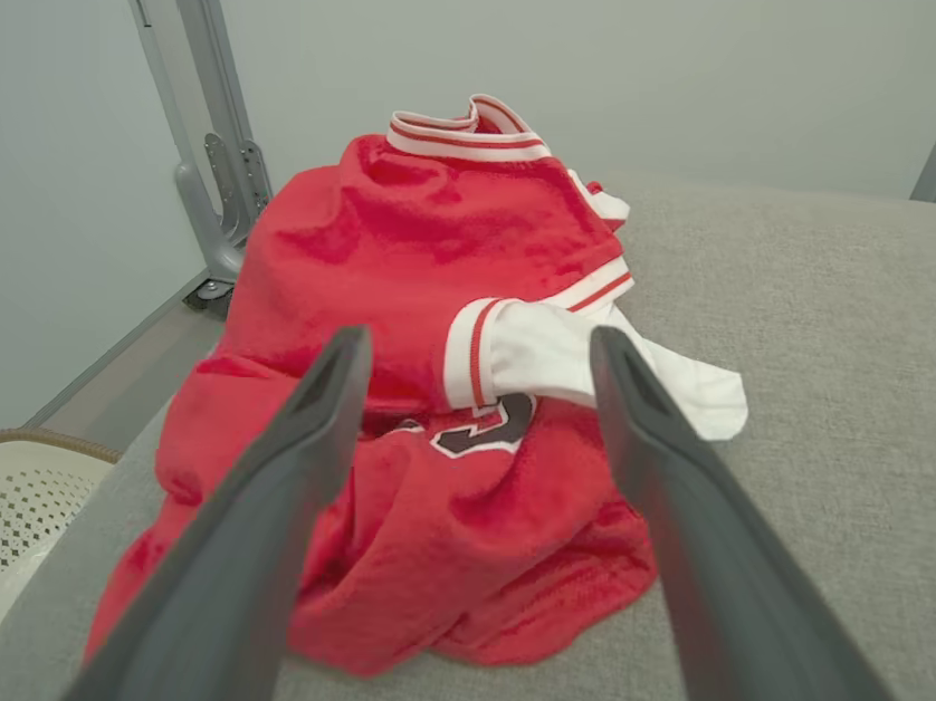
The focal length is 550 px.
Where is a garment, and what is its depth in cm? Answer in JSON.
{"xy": [437, 241], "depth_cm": 26.4}
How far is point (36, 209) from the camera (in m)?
0.548
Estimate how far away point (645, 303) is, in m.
0.293
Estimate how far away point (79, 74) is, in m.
0.564
